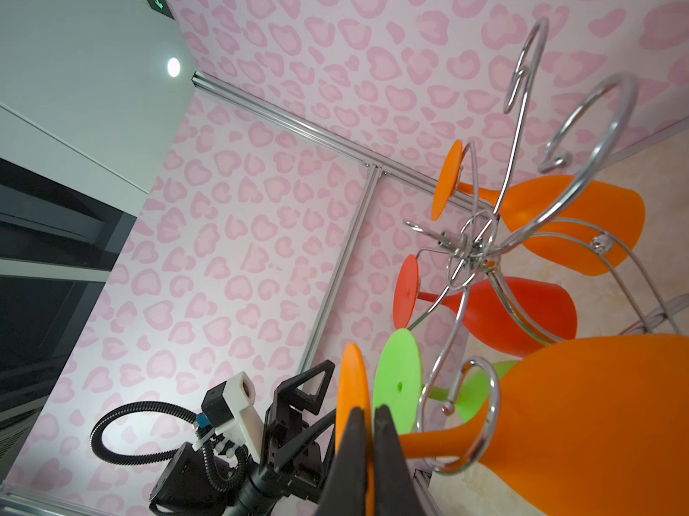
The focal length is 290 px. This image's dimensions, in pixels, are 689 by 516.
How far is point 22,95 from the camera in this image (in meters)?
1.512

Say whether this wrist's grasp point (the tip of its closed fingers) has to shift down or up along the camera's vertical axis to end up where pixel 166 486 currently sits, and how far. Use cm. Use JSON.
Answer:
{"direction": "down", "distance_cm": 17.4}

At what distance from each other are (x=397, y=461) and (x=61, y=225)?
3.291 metres

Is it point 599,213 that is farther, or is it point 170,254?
point 170,254

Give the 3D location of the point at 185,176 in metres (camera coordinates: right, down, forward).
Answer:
(-0.435, -0.212, 0.839)

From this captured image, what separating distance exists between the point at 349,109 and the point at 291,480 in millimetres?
711

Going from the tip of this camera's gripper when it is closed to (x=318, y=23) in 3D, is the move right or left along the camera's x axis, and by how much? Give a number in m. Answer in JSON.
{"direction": "left", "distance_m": 0.054}

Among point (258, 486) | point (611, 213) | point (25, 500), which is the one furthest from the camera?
point (25, 500)

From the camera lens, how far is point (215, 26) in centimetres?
66.7

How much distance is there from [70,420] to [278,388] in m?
0.686

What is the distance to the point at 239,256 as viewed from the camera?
0.825m

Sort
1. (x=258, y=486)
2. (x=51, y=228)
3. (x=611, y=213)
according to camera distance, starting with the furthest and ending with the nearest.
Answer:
1. (x=51, y=228)
2. (x=258, y=486)
3. (x=611, y=213)

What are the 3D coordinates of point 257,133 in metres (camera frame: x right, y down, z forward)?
(-0.249, -0.337, 0.864)

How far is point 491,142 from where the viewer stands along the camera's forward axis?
62.4cm

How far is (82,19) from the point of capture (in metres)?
1.613

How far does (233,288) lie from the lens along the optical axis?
814 mm

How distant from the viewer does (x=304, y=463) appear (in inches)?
11.95

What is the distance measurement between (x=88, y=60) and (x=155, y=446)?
197.7cm

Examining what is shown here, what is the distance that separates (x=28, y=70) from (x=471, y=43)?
6.697ft

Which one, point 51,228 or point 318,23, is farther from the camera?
point 51,228

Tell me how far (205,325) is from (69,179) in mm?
1776

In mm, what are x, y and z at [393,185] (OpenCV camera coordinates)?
(155, -208, 879)

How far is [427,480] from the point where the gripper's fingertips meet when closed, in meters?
0.829

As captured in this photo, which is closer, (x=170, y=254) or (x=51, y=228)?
(x=170, y=254)

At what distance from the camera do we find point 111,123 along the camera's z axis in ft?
6.492

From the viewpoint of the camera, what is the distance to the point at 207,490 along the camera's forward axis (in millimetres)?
332

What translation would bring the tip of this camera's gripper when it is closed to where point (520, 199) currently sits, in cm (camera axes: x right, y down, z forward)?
(16.1, -10.3, 16.8)
